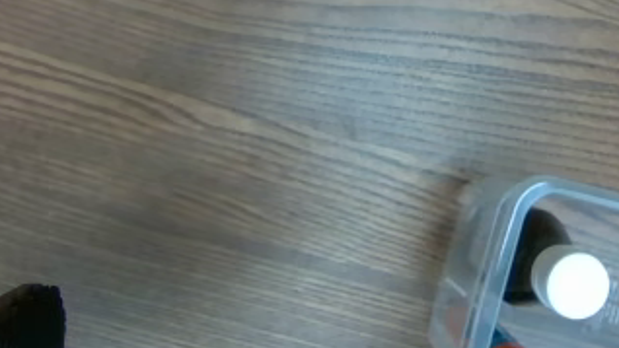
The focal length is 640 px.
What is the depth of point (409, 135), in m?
0.386
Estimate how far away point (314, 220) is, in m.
0.376
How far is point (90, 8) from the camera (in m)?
0.356
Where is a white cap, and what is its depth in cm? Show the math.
Position in the image: (569, 273)
Opposite edges: (533, 263), (606, 299)
Apparent size = √((606 − 533)² + (299 − 263)²) = 81 px
Physical size ≈ 3.6 cm
Distance = focal length × physical size / apparent size = 640 × 3.6 / 81 = 28.4 cm
